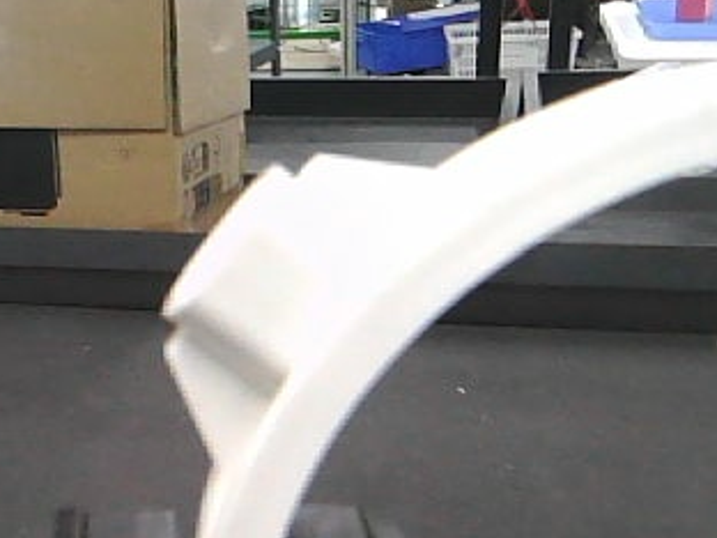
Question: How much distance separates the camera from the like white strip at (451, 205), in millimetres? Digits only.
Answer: 87

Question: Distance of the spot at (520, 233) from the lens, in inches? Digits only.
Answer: 3.5

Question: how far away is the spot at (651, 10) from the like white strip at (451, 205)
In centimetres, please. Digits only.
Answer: 237.3

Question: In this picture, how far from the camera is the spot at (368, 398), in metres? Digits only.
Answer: 0.857

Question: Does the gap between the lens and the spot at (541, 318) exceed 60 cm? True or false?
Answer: true

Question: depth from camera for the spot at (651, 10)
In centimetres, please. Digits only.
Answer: 233.7

